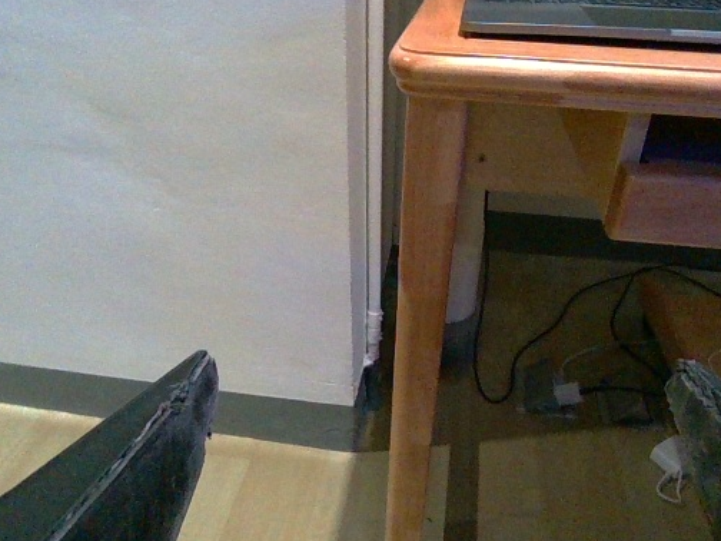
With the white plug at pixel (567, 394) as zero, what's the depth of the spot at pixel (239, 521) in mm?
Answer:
Around -189 mm.
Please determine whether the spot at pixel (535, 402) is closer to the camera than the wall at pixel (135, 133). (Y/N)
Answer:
N.
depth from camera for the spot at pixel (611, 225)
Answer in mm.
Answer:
Around 353 mm.
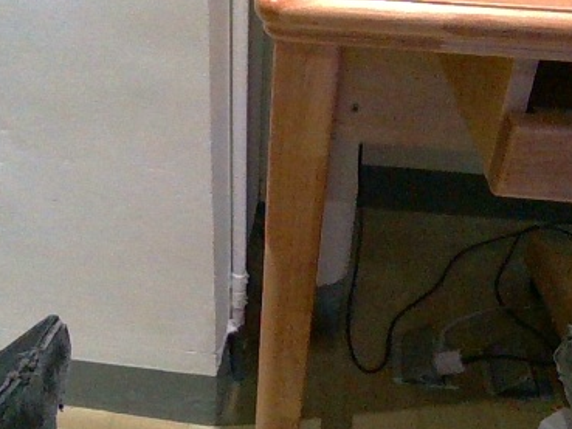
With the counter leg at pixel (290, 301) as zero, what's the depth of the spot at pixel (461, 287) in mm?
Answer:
Around 905 mm.
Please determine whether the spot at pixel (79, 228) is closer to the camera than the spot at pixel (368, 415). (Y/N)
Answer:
Y.
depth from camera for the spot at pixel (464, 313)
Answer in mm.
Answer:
Around 1281 mm.
